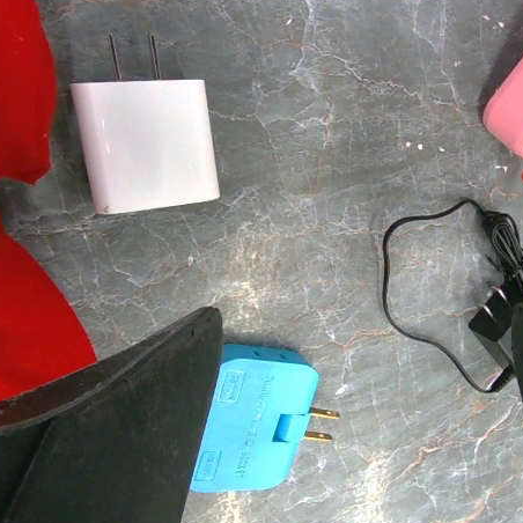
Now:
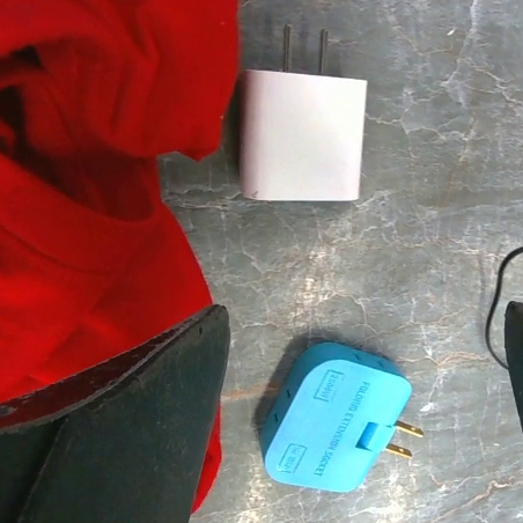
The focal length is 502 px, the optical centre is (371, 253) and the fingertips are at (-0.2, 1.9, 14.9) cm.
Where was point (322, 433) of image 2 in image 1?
[234, 434]
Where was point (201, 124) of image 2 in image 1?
[21, 145]
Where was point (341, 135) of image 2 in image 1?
[187, 137]
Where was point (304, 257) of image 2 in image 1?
[183, 264]
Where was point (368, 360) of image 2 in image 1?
[269, 354]
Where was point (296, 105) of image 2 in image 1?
[132, 114]
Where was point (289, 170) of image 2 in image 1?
[139, 179]
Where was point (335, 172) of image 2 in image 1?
[189, 174]
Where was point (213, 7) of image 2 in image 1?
[8, 23]
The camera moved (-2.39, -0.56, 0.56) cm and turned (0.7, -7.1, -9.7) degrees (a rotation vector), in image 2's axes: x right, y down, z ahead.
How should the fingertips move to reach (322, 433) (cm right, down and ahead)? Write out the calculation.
Match in image 1: (234, 434)
Lens distortion: small
With the camera's turn undone = (234, 434) rotated by (-0.7, 7.1, 9.7) degrees = (270, 416)
Shift in x = 270 - 322 = -52 px
Pixels from centre = 270 - 371 = -101 px
Depth = (focal length * move right - pixels from centre * move ahead) / shift = (502 * (-2.39) - (-101) * 0.56) / (-52) = (-1199.78 - (-56.56)) / (-52) = -1143.22 / (-52) = 22.0 cm
Right of the camera = (x - centre x) * depth / focal length = (322 - 371) * 22.0 / 502 = -2.1 cm
Down from the camera = (y - centre y) * depth / focal length = (433 - 253) * 22.0 / 502 = 7.9 cm
Offset = (right, down, depth) - fingertips = (-2.1, 7.9, 22.0) - (-0.2, 1.9, 14.9) = (-1.9, 6.0, 7.1) cm
Would closing now pinch that exact spot? no
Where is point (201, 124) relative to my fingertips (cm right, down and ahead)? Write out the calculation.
Match in image 1: (21, 145)
Lens distortion: small
With the camera's turn undone = (21, 145) rotated by (-0.7, 7.1, 9.7) degrees = (127, 111)
Shift in x = 127 - 201 = -74 px
Pixels from centre = 127 - 371 = -244 px
Depth = (focal length * move right - pixels from centre * move ahead) / shift = (502 * (-2.39) - (-244) * 0.56) / (-74) = (-1199.78 - (-136.64)) / (-74) = -1063.14 / (-74) = 14.4 cm
Right of the camera = (x - centre x) * depth / focal length = (201 - 371) * 14.4 / 502 = -4.9 cm
Down from the camera = (y - centre y) * depth / focal length = (124 - 253) * 14.4 / 502 = -3.7 cm
Offset = (right, down, depth) - fingertips = (-4.9, -3.7, 14.4) - (-0.2, 1.9, 14.9) = (-4.7, -5.6, -0.5) cm
Would closing now pinch that exact spot? no
